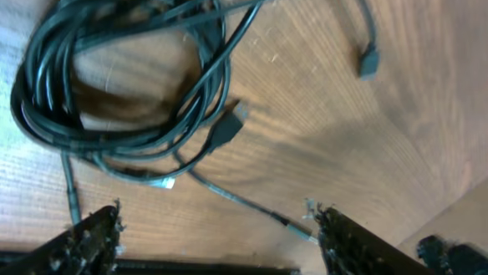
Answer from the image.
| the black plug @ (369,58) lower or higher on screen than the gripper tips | higher |
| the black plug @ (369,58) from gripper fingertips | 8 inches |
